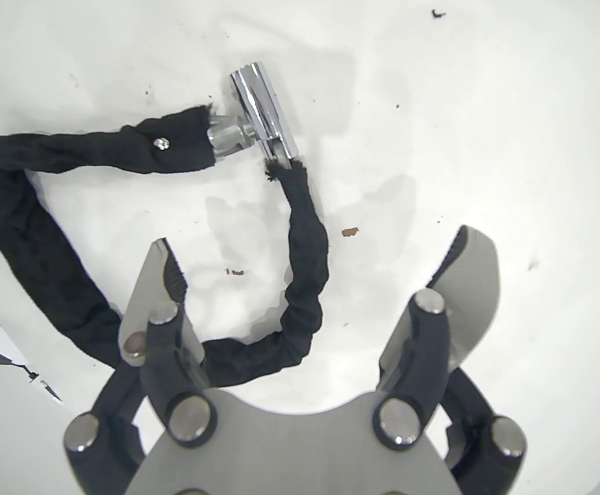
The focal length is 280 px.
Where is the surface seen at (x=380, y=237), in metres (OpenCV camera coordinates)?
(0.049, -0.006, 0.178)

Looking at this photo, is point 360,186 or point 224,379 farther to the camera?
point 224,379

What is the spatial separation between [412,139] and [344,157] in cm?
4.0

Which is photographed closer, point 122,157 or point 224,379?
point 122,157

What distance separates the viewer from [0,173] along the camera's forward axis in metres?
0.143

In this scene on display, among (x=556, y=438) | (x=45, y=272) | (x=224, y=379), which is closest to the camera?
(x=45, y=272)

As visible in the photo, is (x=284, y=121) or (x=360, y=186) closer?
(x=284, y=121)

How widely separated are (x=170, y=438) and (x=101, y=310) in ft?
0.581

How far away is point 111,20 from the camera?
0.403ft

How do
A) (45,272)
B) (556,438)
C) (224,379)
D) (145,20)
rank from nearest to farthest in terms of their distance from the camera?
(145,20) → (45,272) → (224,379) → (556,438)

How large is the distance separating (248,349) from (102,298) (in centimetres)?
10.9

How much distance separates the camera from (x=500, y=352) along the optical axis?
0.743 ft

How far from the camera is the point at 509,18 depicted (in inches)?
4.80

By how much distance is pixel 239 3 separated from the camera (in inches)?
4.76

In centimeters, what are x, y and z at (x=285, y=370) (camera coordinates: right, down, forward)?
(-1.4, 9.9, 23.0)

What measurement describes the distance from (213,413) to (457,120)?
6.75 inches

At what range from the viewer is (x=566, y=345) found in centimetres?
22.5

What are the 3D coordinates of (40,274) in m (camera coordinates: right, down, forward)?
(-0.162, 0.017, 0.167)

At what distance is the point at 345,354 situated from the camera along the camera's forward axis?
0.224m

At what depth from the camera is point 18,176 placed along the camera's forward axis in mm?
152

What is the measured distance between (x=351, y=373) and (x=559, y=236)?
0.183 meters

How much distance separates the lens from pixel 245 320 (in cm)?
20.7

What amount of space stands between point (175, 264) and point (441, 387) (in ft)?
0.315
